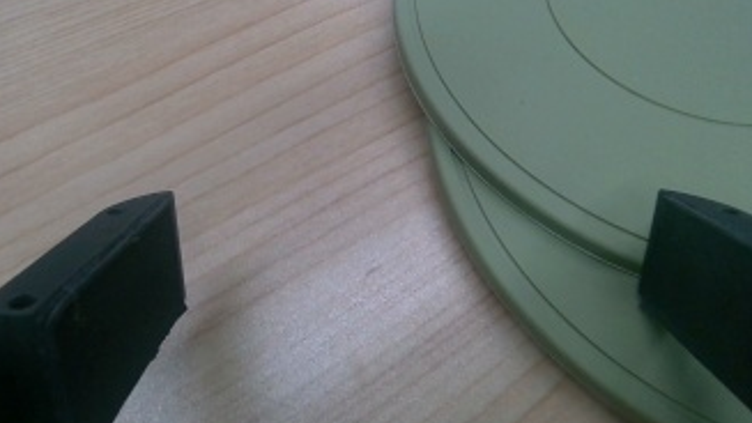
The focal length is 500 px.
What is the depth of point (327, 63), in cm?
14.4
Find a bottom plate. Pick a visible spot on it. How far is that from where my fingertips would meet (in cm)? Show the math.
Where the fingertips would meet: pixel (399, 215), depth: about 11.4 cm
Bottom plate: pixel (569, 290), depth: about 9.8 cm
Ahead = object depth - fingertip depth = 9.8 - 11.4 = -1.6 cm
Right of the fingertips: about 3.2 cm
Down from the fingertips: about 1.4 cm
Total distance = sqrt(ahead^2 + right^2 + down^2) = sqrt((-1.6)^2 + 3.2^2 + 1.4^2) = 3.8 cm
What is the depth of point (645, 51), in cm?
12.4
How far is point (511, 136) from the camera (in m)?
0.12
